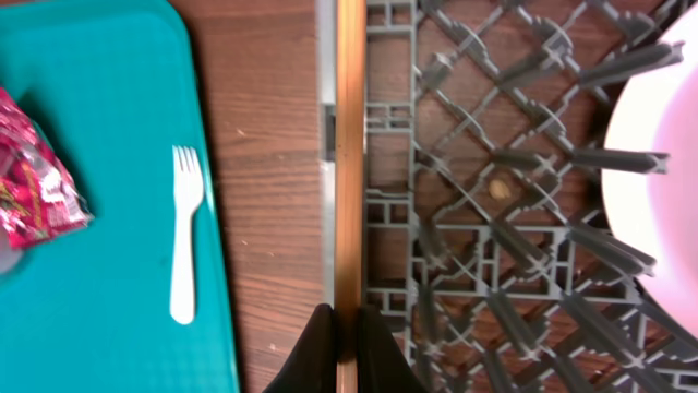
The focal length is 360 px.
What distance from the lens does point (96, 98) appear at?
1.007 feet

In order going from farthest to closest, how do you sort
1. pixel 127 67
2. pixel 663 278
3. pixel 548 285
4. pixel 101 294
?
pixel 101 294 → pixel 127 67 → pixel 548 285 → pixel 663 278

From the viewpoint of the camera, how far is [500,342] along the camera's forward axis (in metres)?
0.28

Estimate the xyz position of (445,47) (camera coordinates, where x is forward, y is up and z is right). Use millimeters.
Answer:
(259, 108, 73)

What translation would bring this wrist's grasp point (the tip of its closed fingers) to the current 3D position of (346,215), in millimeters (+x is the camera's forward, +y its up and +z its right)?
(-9, 30, 0)

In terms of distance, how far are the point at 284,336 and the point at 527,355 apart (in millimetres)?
203

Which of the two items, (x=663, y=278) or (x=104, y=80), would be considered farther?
(x=104, y=80)

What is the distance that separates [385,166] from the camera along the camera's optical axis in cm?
27.7

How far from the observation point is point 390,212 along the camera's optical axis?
27.6cm

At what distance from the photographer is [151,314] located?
332 millimetres

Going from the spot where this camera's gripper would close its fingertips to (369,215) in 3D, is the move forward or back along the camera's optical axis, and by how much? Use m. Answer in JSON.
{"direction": "forward", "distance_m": 0.182}

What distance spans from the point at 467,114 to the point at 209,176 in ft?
0.69

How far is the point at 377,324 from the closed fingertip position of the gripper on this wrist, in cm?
1.9

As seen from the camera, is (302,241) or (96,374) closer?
(302,241)

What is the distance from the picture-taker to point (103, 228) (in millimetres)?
326

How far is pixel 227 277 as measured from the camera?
12.49 inches

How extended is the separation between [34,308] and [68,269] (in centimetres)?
6.3

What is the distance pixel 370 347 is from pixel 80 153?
356 millimetres

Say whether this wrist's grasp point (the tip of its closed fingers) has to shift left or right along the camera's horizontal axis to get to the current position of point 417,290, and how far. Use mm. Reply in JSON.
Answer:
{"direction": "right", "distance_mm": 56}

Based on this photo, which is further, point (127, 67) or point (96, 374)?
point (96, 374)

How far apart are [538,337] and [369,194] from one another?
163 millimetres

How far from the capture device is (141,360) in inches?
13.47

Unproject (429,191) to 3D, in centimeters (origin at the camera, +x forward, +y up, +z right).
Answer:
(27.7, 0.3, 6.5)

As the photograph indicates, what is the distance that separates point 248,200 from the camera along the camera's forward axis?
0.997ft

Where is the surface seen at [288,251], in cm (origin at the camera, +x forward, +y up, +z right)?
(30.6, -4.9, -4.9)

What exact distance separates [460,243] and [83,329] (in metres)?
0.37

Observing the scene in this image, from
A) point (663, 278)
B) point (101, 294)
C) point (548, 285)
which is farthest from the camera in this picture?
point (101, 294)
